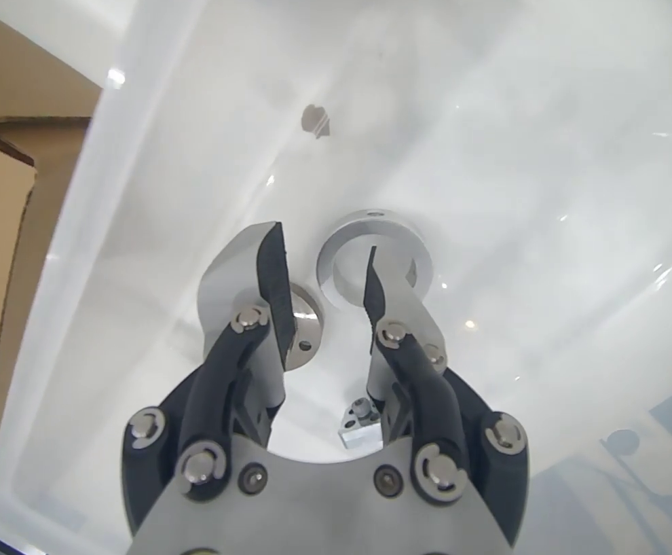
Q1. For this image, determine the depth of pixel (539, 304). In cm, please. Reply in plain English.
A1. Pixel (539, 304) is at a depth of 16.1 cm.

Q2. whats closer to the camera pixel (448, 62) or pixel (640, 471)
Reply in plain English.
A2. For pixel (448, 62) versus pixel (640, 471), closer to the camera is pixel (448, 62).

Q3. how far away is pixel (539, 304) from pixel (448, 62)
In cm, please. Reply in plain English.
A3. A straight line from pixel (448, 62) to pixel (539, 304) would be 11.6 cm long.

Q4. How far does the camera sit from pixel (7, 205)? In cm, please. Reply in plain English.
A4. From the viewpoint of this photo, pixel (7, 205) is 15.2 cm away.

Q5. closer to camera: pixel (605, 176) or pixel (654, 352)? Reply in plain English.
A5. Of the two, pixel (605, 176) and pixel (654, 352), the one nearest the camera is pixel (605, 176).

